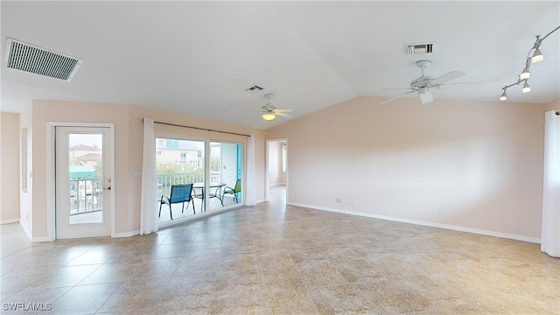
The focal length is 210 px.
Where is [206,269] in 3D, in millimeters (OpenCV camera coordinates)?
(-996, 1532, 2928)

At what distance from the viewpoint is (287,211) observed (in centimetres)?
623

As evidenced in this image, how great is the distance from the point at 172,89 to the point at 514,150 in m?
6.50

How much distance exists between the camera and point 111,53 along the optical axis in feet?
8.54

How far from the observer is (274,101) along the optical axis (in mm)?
5090

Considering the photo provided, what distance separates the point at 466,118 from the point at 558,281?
9.89 ft

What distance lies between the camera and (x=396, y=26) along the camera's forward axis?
2.35 m

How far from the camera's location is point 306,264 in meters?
3.11

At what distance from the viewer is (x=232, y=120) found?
19.7 ft

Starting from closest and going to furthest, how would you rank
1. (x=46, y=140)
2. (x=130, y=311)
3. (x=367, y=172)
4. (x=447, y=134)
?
(x=130, y=311) → (x=46, y=140) → (x=447, y=134) → (x=367, y=172)

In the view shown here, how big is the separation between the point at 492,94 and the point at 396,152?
1.99m

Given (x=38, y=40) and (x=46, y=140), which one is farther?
(x=46, y=140)

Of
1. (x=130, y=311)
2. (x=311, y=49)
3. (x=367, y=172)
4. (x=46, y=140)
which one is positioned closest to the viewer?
(x=130, y=311)

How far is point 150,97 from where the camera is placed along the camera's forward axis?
12.9ft

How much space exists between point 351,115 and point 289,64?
3.13 meters

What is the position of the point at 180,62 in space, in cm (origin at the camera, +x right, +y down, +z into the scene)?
(-137, -131, 297)

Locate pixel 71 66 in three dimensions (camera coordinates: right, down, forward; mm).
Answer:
(-2671, -1159, 2750)

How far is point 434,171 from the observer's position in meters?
4.87

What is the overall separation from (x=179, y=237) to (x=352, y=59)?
437 cm

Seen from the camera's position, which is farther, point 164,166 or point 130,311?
point 164,166

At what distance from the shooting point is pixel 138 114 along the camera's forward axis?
4.24 m

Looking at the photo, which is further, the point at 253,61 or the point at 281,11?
the point at 253,61

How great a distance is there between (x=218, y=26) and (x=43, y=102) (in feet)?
12.2
